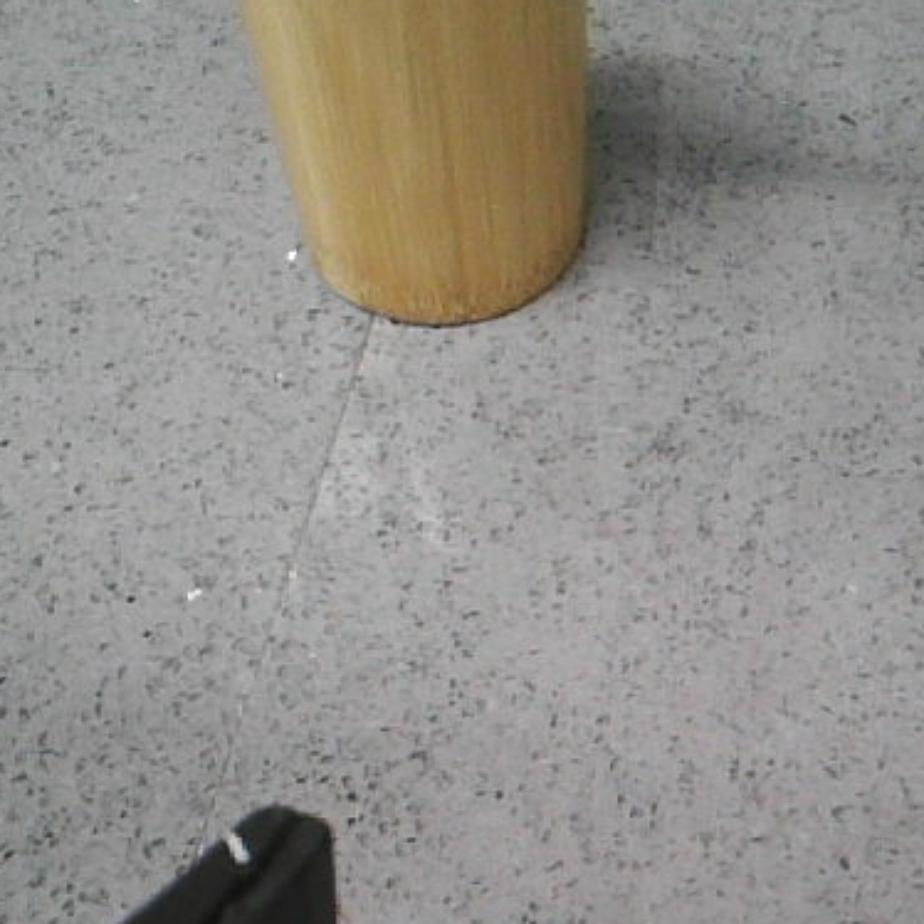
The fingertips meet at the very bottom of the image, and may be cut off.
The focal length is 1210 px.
Query: the bamboo cylinder less than 14 in from the end effector fingertips
Result: yes
